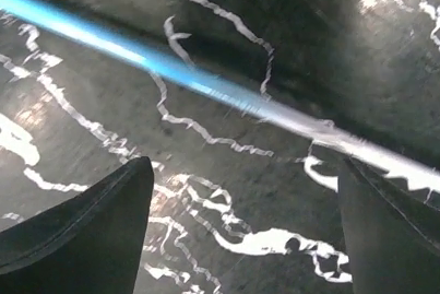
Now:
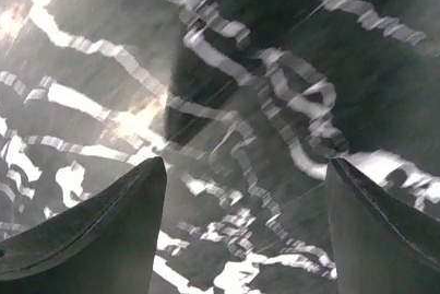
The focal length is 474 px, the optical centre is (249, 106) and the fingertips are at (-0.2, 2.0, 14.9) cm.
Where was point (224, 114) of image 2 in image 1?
[162, 218]
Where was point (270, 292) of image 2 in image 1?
out of view
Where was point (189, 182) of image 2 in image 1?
[150, 269]
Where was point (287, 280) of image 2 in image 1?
out of view
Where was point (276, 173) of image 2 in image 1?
[209, 254]
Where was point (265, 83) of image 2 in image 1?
[184, 194]
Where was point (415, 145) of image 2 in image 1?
[295, 221]
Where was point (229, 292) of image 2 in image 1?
out of view
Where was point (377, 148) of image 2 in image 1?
[270, 227]
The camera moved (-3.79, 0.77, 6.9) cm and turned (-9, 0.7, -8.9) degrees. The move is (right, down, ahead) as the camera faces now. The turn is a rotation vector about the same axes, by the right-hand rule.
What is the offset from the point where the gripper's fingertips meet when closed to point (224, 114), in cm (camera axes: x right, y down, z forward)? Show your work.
Same point in image 1: (162, 218)
Lens distortion: small
Corrected for the turn = (162, 218) rotated by (9, -0.7, 8.9) degrees = (148, 127)
Disparity in x = 148 − 224 = -76 px
Pixels from centre = 148 − 249 = -101 px
Depth = (focal length × move right − pixels from centre × move ahead) / disparity = (474 × (-3.79) − (-101) × 6.9) / (-76) = (-1796.46 − (-696.9)) / (-76) = -1099.56 / (-76) = 14.5 cm
Right of the camera = (x − centre x) × depth / focal length = (224 − 249) × 14.5 / 474 = -0.8 cm
Down from the camera = (y − centre y) × depth / focal length = (114 − 106) × 14.5 / 474 = 0.2 cm
Offset = (right, down, depth) − fingertips = (-0.8, 0.2, 14.5) − (-0.2, 2.0, 14.9) = (-0.6, -1.8, -0.4) cm
Is that point where the fingertips would close? maybe
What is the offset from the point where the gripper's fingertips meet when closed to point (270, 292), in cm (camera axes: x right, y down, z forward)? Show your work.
Same point in image 1: out of view, so can't triangulate
Estimated depth ≈ 20.2 cm
Right of the camera = (x − centre x) × depth / focal length = (270 − 249) × 20.2 / 474 = 0.9 cm
Down from the camera = (y − centre y) × depth / focal length = (292 − 106) × 20.2 / 474 = 7.9 cm
Offset = (right, down, depth) − fingertips = (0.9, 7.9, 20.2) − (-0.2, 2.0, 14.9) = (1.1, 5.9, 5.3) cm
Is that point where the fingertips would close? no
